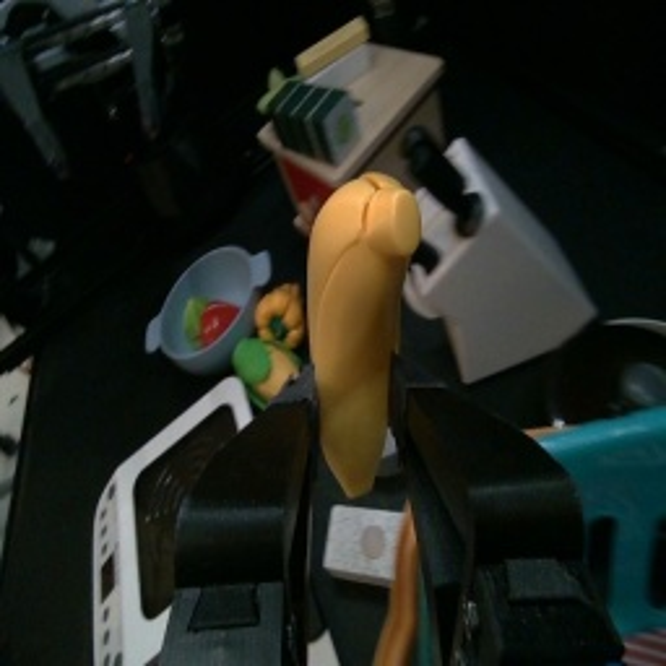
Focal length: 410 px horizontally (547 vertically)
[INFO] farther object (the spot at pixel column 261, row 466 | the spot at pixel column 430, row 537): the spot at pixel column 430, row 537
[INFO] distance the spot at pixel column 430, row 537 to the spot at pixel column 508, row 448: 35mm
[INFO] viewer distance to the spot at pixel column 529, row 485: 74mm
[INFO] the spot at pixel column 277, row 547 z distance from camera: 71mm
[INFO] the spot at pixel column 539, row 591 depth: 69mm
[INFO] 3D dist the spot at pixel column 245, row 453 to the spot at pixel column 277, row 547: 21mm
[INFO] dist the spot at pixel column 529, row 485 to the spot at pixel column 539, row 591: 13mm
[INFO] viewer distance to the spot at pixel column 508, row 448: 84mm
